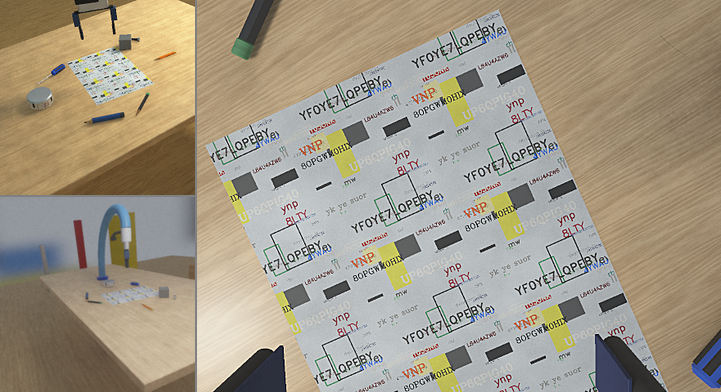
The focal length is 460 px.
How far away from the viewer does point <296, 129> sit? From the lens, point <296, 129> is about 30.0 cm away.
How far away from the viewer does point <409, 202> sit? From the lens, point <409, 202> is about 29.8 cm away.
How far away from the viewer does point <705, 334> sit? From the lens, point <705, 334> is about 29.0 cm away.
